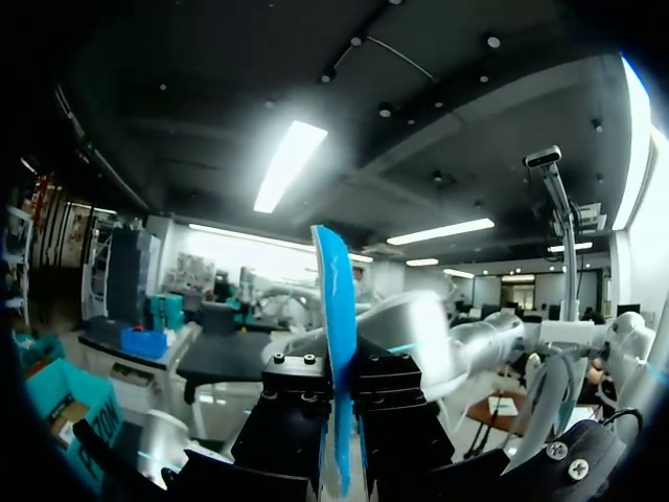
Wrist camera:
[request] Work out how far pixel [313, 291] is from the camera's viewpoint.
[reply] 132.5 cm
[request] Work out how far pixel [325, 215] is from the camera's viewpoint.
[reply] 588.3 cm
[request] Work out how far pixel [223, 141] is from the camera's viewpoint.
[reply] 275.6 cm
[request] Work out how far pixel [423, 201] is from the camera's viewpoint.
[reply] 390.2 cm
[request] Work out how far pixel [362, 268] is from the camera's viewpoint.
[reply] 218.2 cm
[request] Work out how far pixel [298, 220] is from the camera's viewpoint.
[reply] 558.3 cm
